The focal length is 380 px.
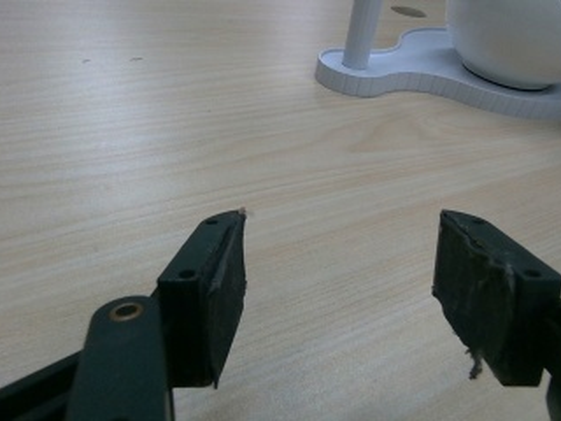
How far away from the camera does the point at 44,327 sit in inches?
5.00

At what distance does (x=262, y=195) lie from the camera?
18.6 cm

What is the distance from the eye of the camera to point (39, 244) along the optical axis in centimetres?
15.1

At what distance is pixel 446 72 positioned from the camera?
29.5 cm

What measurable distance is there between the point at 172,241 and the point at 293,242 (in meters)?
0.050

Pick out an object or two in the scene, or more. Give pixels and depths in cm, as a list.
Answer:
- post (362, 30): 26.9 cm
- bowl (535, 41): 24.7 cm

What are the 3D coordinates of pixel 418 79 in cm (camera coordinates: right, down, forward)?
(10.9, -10.4, 29.3)

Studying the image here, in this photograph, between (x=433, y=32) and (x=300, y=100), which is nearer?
(x=300, y=100)

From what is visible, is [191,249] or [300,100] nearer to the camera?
[191,249]

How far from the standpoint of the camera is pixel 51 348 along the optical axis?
12.2 cm

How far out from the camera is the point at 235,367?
0.403ft

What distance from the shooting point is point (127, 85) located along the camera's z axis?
252mm

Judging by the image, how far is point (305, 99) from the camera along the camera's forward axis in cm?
26.6

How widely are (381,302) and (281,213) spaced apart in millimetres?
61

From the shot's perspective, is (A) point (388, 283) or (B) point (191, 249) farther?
(A) point (388, 283)

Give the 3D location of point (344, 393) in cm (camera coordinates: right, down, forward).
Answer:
(2.0, 5.8, 11.9)

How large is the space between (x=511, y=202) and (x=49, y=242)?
0.732 ft
